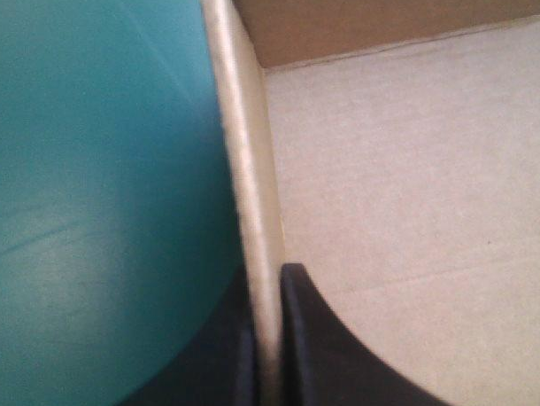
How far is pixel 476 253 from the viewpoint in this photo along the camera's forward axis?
0.193 metres

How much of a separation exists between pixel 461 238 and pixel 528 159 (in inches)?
1.74

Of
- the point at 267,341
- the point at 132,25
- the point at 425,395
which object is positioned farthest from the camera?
the point at 132,25

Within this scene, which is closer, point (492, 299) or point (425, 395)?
point (425, 395)

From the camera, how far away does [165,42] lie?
179 millimetres

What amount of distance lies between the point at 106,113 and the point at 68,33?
35 millimetres

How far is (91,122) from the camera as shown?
18.2 centimetres

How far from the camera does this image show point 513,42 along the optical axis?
185mm

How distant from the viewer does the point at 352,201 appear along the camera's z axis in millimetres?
188

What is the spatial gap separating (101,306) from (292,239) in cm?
8.8

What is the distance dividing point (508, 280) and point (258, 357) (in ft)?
0.487

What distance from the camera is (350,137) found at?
0.185 m

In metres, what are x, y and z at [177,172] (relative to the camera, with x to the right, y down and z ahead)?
(-0.040, -0.013, 0.187)

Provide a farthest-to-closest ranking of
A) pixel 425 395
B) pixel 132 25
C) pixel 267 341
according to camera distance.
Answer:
pixel 132 25
pixel 267 341
pixel 425 395

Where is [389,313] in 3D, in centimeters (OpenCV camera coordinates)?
(5.1, 4.7, 19.2)

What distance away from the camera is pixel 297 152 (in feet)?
0.605

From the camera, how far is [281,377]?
0.091 metres

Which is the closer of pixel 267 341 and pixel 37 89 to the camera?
pixel 267 341

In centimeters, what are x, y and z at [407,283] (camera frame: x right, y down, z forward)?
(5.9, 3.4, 19.2)

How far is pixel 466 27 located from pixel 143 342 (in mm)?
192

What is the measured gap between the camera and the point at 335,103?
0.183 metres

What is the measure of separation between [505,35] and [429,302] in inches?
4.66

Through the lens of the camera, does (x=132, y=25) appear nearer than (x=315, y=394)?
No
